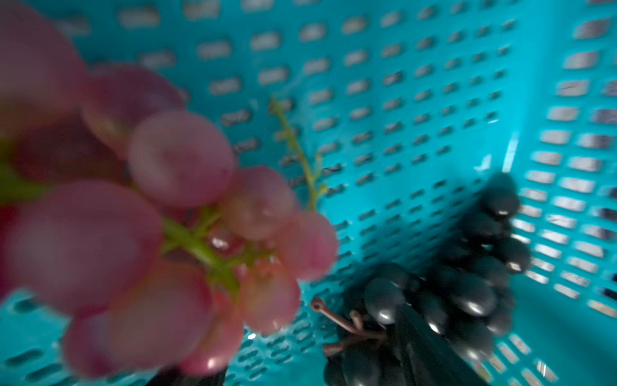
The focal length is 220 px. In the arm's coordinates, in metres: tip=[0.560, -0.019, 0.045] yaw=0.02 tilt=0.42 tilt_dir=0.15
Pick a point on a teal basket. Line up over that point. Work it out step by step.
Teal basket: at (433, 94)
Where the gripper would land: (298, 286)
Offset right in the picture: about 0.063 m
Offset up in the picture: about 0.082 m
Picture right, in the arm's axes = (cos(yaw), sin(yaw)) = (cos(0.02), sin(0.02)) = (1.000, 0.020)
Picture up, in the arm's axes = (-sin(yaw), cos(yaw)) = (-0.020, 1.000)
Move = offset right * picture right + offset up * picture up = 0.063 * (1.000, 0.020) + 0.082 * (-0.020, 1.000) = (0.061, 0.083) m
Target = tip + move = (0.560, -0.019) + (0.061, 0.083) = (0.621, 0.064) m
Length of the move = sqrt(0.061^2 + 0.083^2) = 0.103 m
Lined up already (within 0.02 m)? 0.103 >= 0.02, so no
